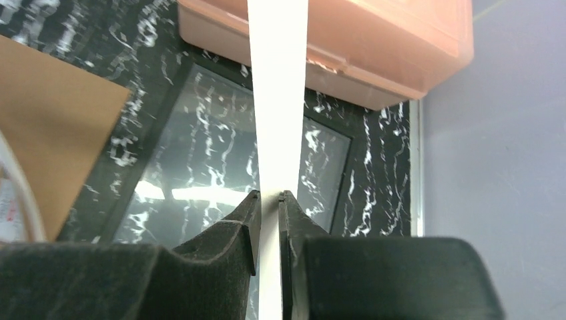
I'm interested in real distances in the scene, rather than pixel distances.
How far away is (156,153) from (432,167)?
0.561 m

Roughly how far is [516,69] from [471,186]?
0.733 ft

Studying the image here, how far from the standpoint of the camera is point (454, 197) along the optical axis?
577mm

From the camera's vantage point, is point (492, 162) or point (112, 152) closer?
point (112, 152)

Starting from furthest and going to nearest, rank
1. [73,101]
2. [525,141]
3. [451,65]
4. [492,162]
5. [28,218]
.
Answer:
[492,162] > [525,141] > [451,65] > [73,101] > [28,218]

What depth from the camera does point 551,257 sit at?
0.419m

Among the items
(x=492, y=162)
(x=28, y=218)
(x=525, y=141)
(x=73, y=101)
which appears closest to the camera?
(x=28, y=218)

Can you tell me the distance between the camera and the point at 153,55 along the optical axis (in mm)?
443

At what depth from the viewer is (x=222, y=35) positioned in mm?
417

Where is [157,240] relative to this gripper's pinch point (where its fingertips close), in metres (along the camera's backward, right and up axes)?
(-0.247, -0.166, -0.089)

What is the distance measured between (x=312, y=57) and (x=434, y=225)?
1.436 ft

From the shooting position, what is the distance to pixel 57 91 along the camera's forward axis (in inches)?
15.03

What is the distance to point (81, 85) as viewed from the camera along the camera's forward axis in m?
0.395

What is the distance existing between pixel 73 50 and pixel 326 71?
364mm

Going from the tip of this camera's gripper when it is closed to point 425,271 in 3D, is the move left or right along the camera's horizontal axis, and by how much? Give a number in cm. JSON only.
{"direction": "right", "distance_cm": 2.3}

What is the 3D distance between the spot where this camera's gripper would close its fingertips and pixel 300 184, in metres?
0.352

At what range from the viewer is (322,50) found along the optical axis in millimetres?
415

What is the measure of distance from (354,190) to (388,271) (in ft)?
1.722

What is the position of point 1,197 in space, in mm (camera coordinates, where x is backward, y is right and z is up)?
(-327, -322, -40)

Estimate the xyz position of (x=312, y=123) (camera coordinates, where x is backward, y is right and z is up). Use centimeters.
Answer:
(-53.1, 5.2, 7.3)

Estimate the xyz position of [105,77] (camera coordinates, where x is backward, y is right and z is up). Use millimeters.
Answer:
(-410, -255, 122)

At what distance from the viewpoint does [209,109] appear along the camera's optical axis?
0.461 m

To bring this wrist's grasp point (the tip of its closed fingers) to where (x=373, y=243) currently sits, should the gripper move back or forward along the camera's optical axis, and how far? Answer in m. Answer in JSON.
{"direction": "back", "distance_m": 0.116}

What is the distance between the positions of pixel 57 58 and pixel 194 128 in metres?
0.201

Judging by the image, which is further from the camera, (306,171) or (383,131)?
(383,131)

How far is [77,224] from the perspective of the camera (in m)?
0.364

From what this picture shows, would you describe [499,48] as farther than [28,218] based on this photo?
Yes
